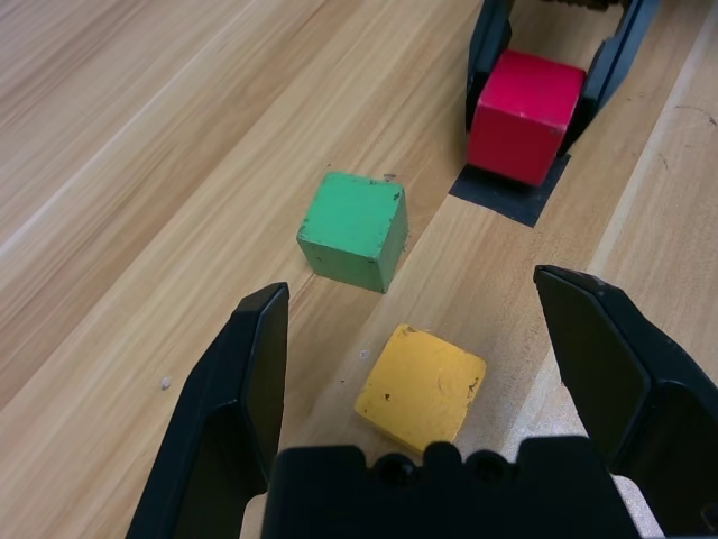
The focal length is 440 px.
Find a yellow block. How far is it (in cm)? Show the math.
Location: (423, 386)
Endpoints: (395, 440), (445, 340)
Apparent size = √((445 − 395)² + (440 − 340)²) = 112 px
Physical size ≈ 4.2 cm
Depth = focal length × physical size / apparent size = 440 × 4.2 / 112 = 16.5 cm
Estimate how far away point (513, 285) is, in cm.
21.8
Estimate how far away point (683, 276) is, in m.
0.208
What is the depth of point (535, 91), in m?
0.196
